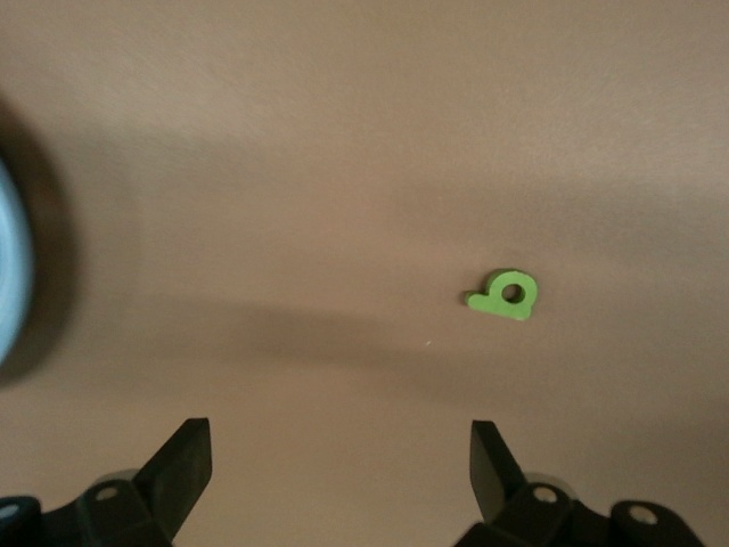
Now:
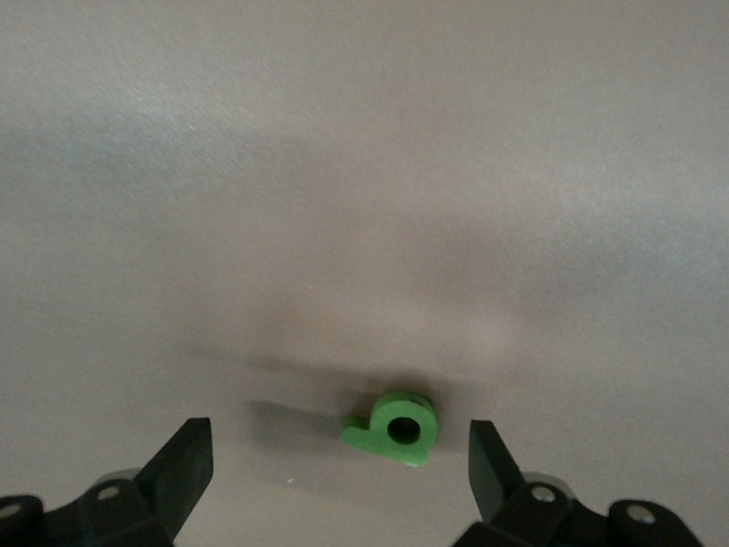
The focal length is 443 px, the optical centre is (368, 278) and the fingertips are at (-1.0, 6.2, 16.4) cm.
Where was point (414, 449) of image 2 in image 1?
[520, 307]
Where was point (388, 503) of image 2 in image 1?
[501, 351]
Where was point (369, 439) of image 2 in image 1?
[488, 302]
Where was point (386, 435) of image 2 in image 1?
[500, 298]
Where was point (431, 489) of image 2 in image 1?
[532, 338]
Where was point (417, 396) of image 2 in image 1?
[520, 269]
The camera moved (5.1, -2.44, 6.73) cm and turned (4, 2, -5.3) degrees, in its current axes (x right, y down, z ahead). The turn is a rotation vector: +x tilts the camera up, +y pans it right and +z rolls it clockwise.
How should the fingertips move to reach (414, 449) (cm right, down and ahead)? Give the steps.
Match in image 1: (520, 307)
Lens distortion: small
Corrected for the turn = (520, 307) rotated by (-4, -2, 5.3) degrees = (499, 351)
Disparity in y = 351 - 449 = -98 px
Pixels from centre = 351 - 278 = 73 px
Depth = (focal length * move down - pixels from centre * move ahead) / disparity = (443 * (-2.44) - 73 * 6.73) / (-98) = (-1080.92 - 491.29) / (-98) = -1572.21 / (-98) = 16.0 cm
Right of the camera = (x - centre x) * depth / focal length = (414 - 368) * 16.0 / 443 = 1.7 cm
Down from the camera = (y - centre y) * depth / focal length = (449 - 278) * 16.0 / 443 = 6.2 cm
From the fingertips = (right, down, depth) - fingertips = (1.7, 6.2, 16.0) - (-1.0, 6.2, 16.4) = (2.7, 0.0, -0.4) cm
Between the fingers? maybe
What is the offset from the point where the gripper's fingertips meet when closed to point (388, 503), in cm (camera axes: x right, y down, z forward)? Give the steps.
Match in image 1: (501, 351)
Lens distortion: small
Corrected for the turn = (501, 351) rotated by (-4, -2, 5.3) degrees = (477, 394)
Disparity in y = 394 - 503 = -109 px
Pixels from centre = 394 - 278 = 116 px
Depth = (focal length * move down - pixels from centre * move ahead) / disparity = (443 * (-2.44) - 116 * 6.73) / (-109) = (-1080.92 - 780.68) / (-109) = -1861.6 / (-109) = 17.1 cm
Right of the camera = (x - centre x) * depth / focal length = (388 - 368) * 17.1 / 443 = 0.8 cm
Down from the camera = (y - centre y) * depth / focal length = (503 - 278) * 17.1 / 443 = 8.7 cm
From the fingertips = (right, down, depth) - fingertips = (0.8, 8.7, 17.1) - (-1.0, 6.2, 16.4) = (1.8, 2.5, 0.7) cm
Between the fingers? no
